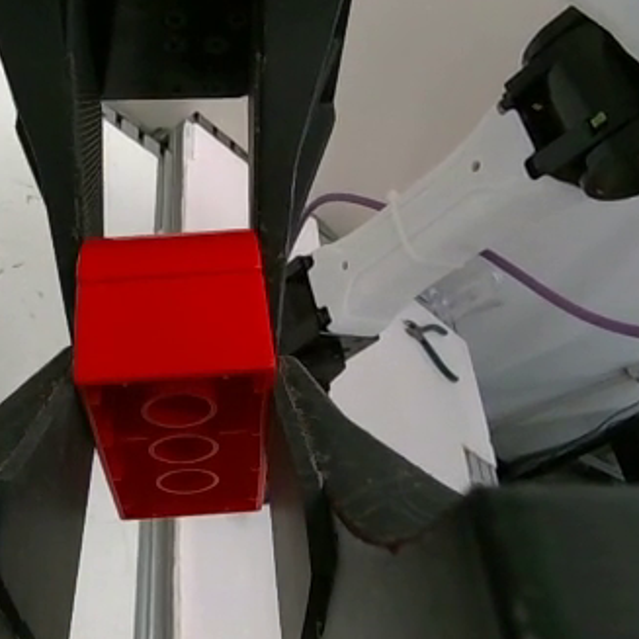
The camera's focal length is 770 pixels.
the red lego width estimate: 31 mm
